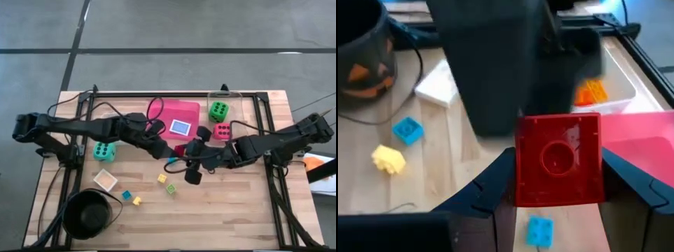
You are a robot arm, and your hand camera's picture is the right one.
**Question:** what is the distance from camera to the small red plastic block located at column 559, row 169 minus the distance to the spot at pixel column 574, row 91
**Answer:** -5.6 centimeters

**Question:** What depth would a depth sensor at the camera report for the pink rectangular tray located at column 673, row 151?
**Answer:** 42.7 centimeters

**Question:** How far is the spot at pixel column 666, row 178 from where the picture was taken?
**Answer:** 39.6 centimeters

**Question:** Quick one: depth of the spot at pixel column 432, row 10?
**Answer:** 7.4 centimeters

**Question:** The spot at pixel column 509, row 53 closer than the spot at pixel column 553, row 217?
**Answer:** yes

